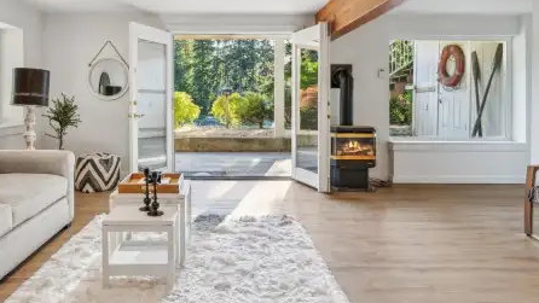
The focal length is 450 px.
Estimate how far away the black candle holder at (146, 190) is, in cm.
273.2
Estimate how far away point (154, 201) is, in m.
2.631
